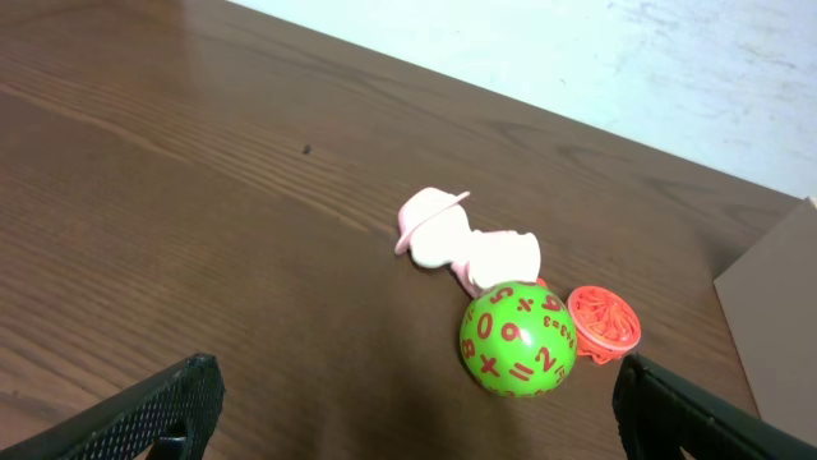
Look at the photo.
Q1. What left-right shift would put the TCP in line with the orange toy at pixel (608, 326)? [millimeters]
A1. 133 right

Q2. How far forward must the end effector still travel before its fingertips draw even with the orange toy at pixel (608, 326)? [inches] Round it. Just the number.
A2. 6

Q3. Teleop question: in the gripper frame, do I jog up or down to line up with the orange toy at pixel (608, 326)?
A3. down

